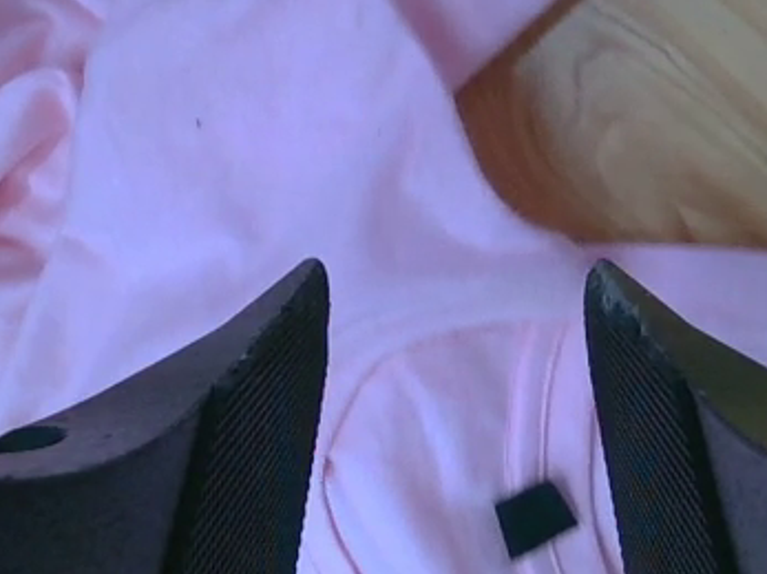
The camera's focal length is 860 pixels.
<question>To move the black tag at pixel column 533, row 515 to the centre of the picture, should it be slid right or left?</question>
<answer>left</answer>
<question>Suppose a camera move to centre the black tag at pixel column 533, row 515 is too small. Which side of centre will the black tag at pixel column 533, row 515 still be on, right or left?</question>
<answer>right</answer>
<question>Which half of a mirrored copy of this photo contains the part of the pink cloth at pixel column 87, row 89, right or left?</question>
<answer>right</answer>
